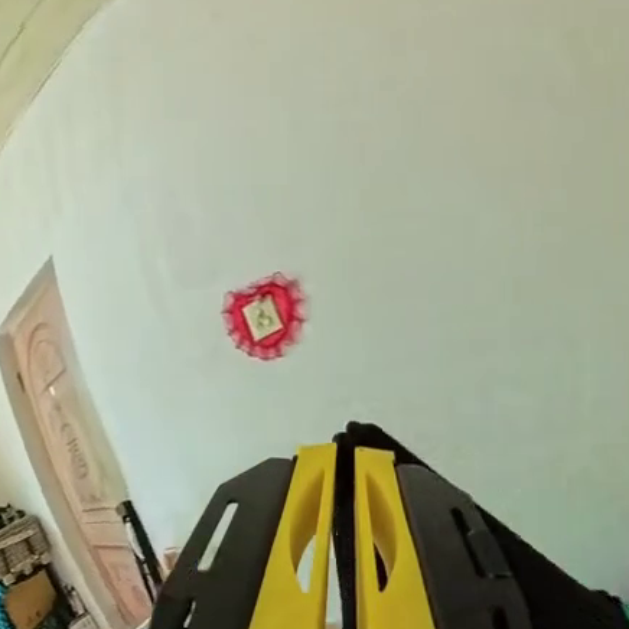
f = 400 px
Estimate the real-world distance between point [398, 166] and point [103, 582]. Use meters. Just the number.
3.00

Along the viewing direction, how far away is point [78, 336] in meters? Just the number.
1.81

In three-dimensional space, how far apart are point [97, 335] and point [78, 336] in meters? Just the number.
0.18

What's the as-the-crow-flies distance from point [498, 443] to point [140, 269] in meters? Just the number.
1.38

Distance of point [103, 582] from the lens in meters? Just the number.
2.20

How much distance separates the camera from point [398, 166] in meters? Just the number.
1.04

